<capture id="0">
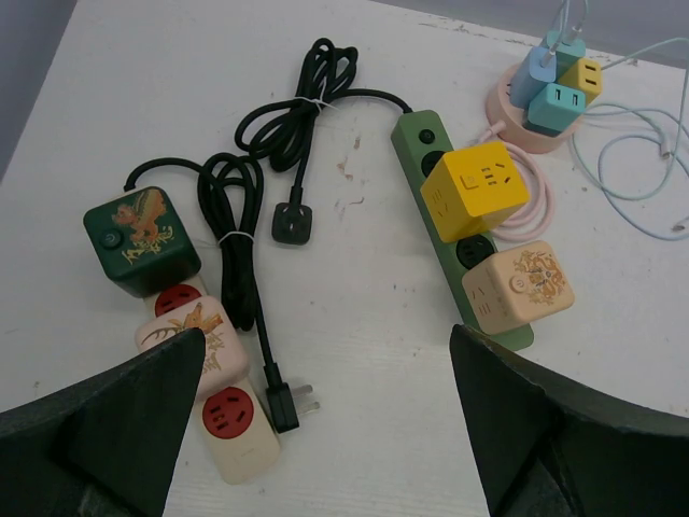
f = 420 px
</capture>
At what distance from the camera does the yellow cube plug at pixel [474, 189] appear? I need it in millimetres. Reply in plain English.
The depth of the yellow cube plug at pixel [474, 189] is 330 millimeters.
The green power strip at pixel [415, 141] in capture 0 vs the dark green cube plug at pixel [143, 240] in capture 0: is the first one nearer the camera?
No.
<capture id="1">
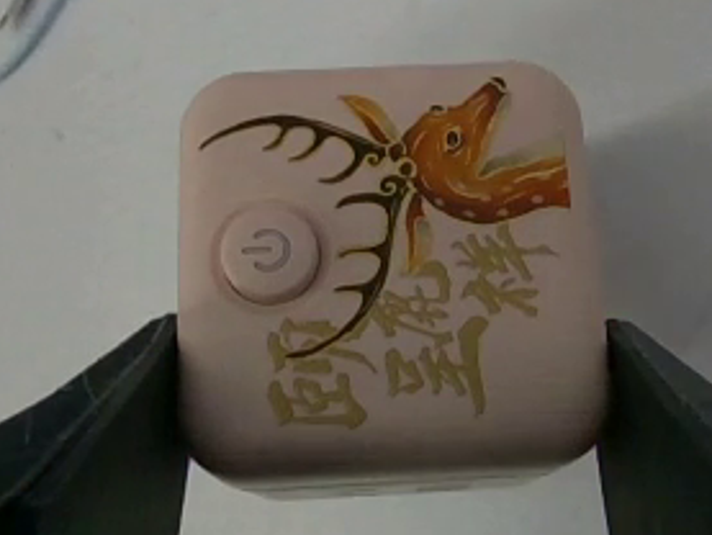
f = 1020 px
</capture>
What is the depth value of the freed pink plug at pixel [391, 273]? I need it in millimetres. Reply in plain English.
The distance between the lens and the freed pink plug at pixel [391, 273] is 128 millimeters.
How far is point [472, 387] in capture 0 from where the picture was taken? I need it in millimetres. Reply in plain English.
The depth of point [472, 387] in capture 0 is 124 millimeters.
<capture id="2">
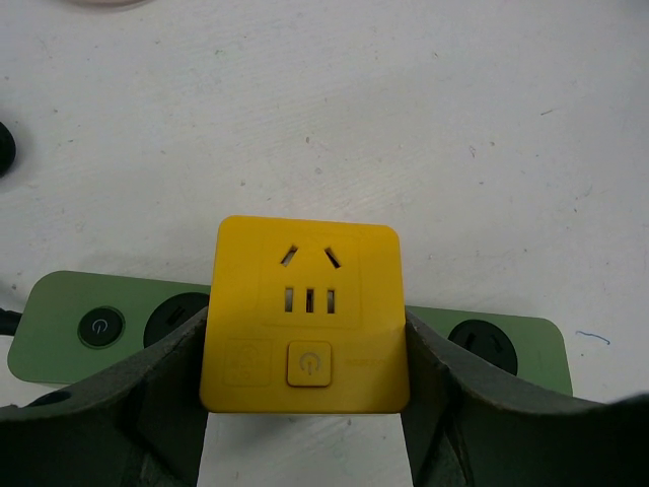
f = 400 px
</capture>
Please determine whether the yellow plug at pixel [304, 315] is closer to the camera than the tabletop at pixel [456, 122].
Yes.
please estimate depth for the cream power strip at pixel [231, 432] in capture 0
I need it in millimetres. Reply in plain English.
From the lens, the cream power strip at pixel [231, 432] in capture 0 is about 302 millimeters away.
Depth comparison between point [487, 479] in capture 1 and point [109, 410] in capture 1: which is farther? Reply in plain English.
Seen from the camera, of point [487, 479] in capture 1 and point [109, 410] in capture 1 the further one is point [487, 479] in capture 1.
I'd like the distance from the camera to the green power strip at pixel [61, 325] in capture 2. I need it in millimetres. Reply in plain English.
The estimated depth of the green power strip at pixel [61, 325] in capture 2 from the camera is 160 millimeters.
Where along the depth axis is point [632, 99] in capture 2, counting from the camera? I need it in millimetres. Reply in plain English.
The camera sees point [632, 99] in capture 2 at a depth of 271 millimeters.
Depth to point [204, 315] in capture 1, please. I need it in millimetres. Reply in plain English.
From the look of it, point [204, 315] in capture 1 is 130 millimeters from the camera.
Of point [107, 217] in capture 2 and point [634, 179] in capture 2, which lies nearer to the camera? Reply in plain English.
Of point [107, 217] in capture 2 and point [634, 179] in capture 2, the one in front from the camera's view is point [107, 217] in capture 2.
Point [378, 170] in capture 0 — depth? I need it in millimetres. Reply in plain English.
Point [378, 170] in capture 0 has a depth from the camera of 425 millimeters.
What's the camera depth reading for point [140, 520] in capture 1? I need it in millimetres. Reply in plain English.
The distance between the camera and point [140, 520] in capture 1 comes out to 119 millimeters.
